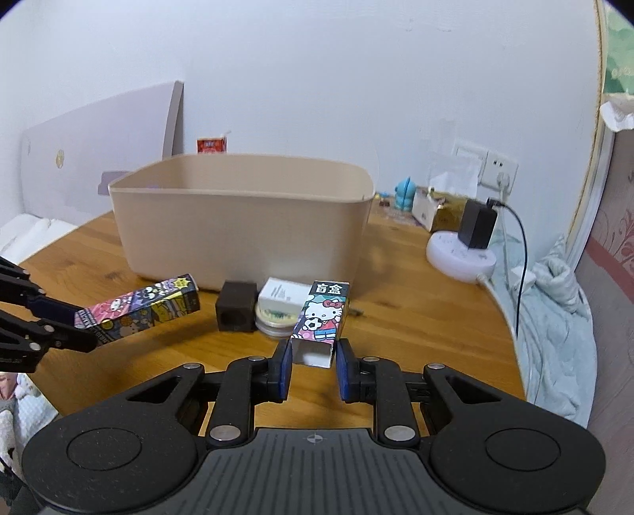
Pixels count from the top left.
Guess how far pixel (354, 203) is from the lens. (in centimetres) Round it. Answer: 24 centimetres or so.
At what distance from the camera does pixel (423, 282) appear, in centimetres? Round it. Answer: I'd estimate 38 centimetres.
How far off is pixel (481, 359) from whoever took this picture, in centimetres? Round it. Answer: That's 26 centimetres.
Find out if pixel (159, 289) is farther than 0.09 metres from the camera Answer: Yes
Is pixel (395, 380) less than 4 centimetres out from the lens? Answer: No
